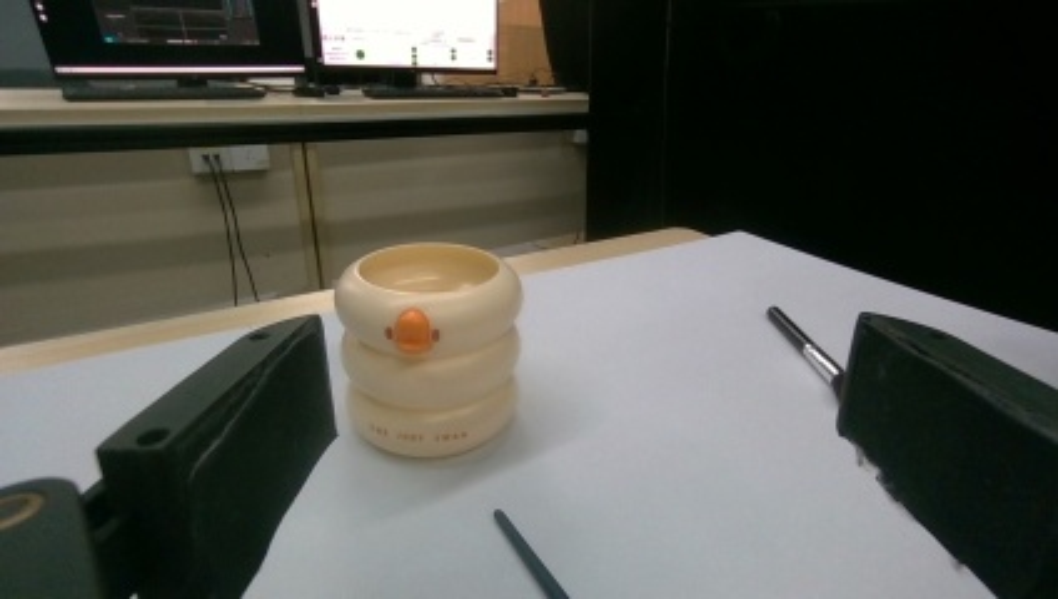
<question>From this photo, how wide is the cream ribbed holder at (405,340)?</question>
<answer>I'd estimate 9.5 cm.</answer>
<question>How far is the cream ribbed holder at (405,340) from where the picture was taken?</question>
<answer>25.9 cm, roughly.</answer>
